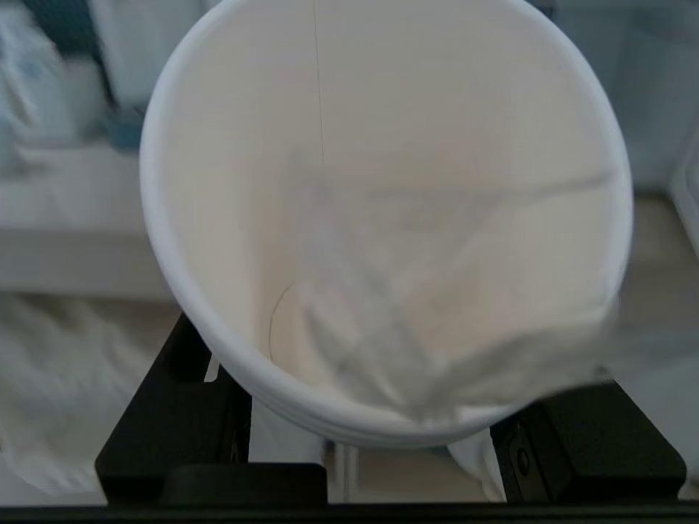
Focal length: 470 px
Query: depth from camera for the point at (x=88, y=421)
Result: Approximately 33.3 inches.
Query: How far does the point at (x=57, y=213) sit from the point at (x=42, y=315)?
Result: Approximately 16.0 inches.
Query: between the point at (x=616, y=32) and the point at (x=57, y=213) which is further from camera
Result: The point at (x=616, y=32).
Query: Using depth, how far is the point at (x=88, y=421) from the point at (x=80, y=457)?
Result: Approximately 2.4 inches.
Query: How much distance separates the camera from the point at (x=80, y=457)?
Result: Approximately 32.3 inches.
Query: How far do you reckon the point at (x=616, y=32) is from the point at (x=697, y=309)?
Result: Approximately 15.7 inches.
